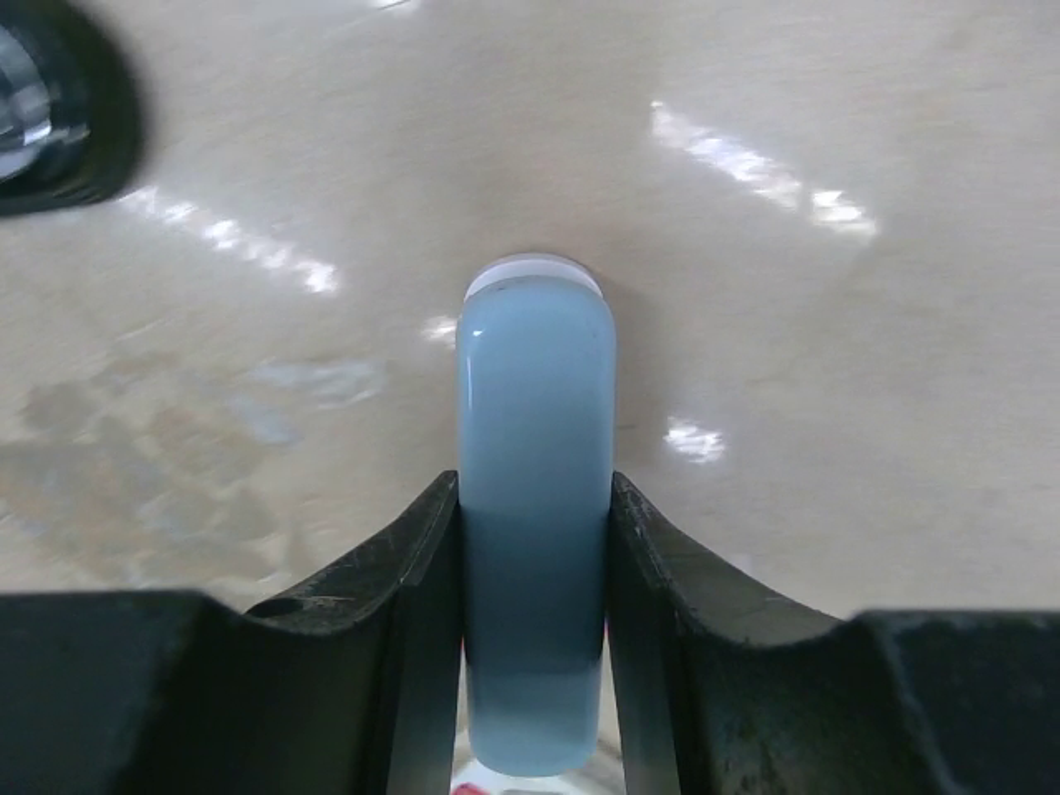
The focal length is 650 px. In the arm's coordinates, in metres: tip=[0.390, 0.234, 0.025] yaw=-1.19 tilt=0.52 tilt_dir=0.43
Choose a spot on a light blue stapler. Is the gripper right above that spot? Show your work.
Light blue stapler: at (532, 381)
Going straight down, the gripper lands at: (537, 485)
Offset right in the image: about 0.001 m
Offset up in the image: about 0.034 m
Image right, in the arm's axes = (cos(yaw), sin(yaw)) = (cos(-1.19), sin(-1.19)) = (0.372, -0.928)
Image up, in the arm's axes = (-sin(yaw), cos(yaw)) = (0.928, 0.372)
Move = offset right * image right + offset up * image up = 0.001 * (0.372, -0.928) + 0.034 * (0.928, 0.372) = (0.032, 0.012) m
Goal = tip + move = (0.390, 0.234) + (0.032, 0.012) = (0.422, 0.246) m
Distance to move = sqrt(0.032^2 + 0.012^2) = 0.034 m
Lined up (within 0.02 m)? 0.034 >= 0.02, so no
